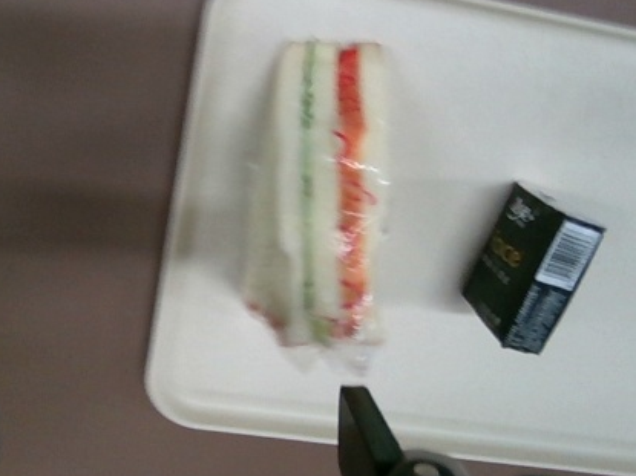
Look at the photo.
The real-world width of the small black box is close to 5 cm.
The physical length of the small black box comes to roughly 7 cm.
The 3D distance between the small black box seen at (535, 267) and the sandwich seen at (324, 198) comes to 13 cm.
The cream tray appears at a camera distance of 33 cm.
